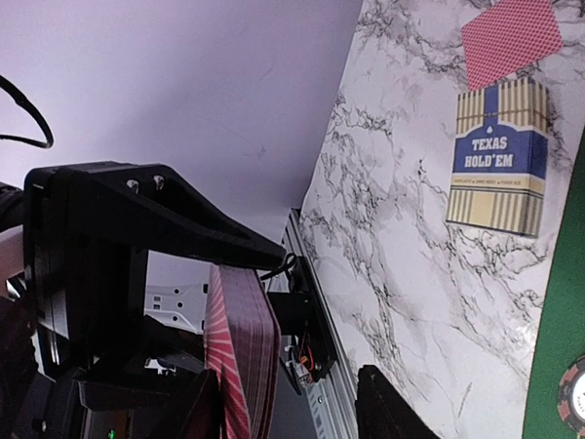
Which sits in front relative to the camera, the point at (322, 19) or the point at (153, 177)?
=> The point at (153, 177)
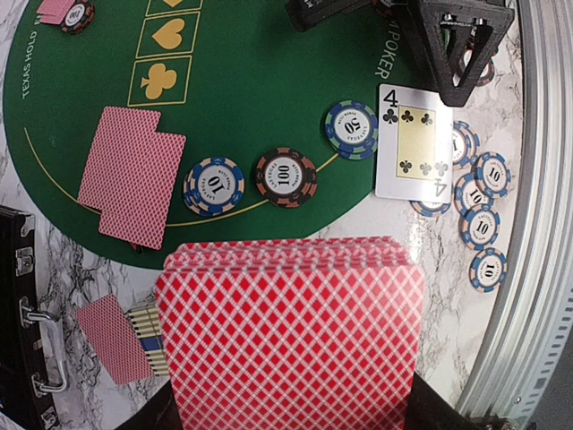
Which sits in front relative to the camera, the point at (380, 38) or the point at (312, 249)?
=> The point at (312, 249)
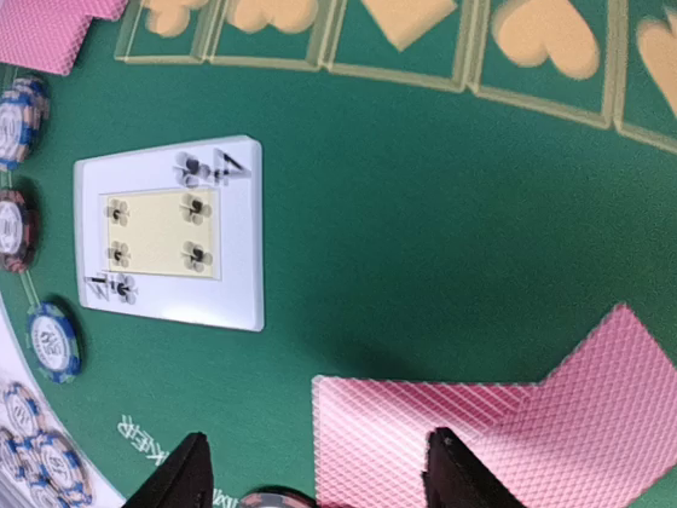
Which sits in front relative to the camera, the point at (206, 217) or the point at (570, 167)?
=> The point at (570, 167)
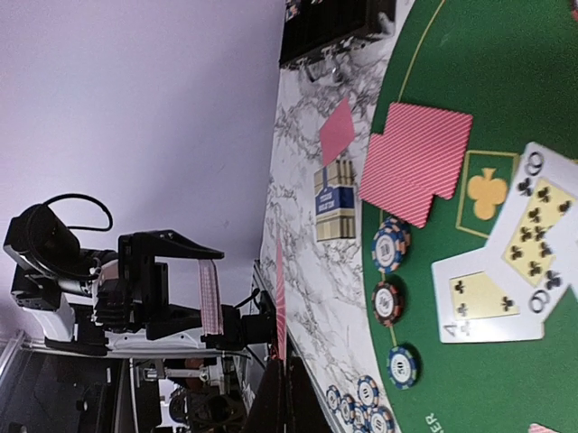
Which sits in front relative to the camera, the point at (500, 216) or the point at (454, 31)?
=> The point at (500, 216)
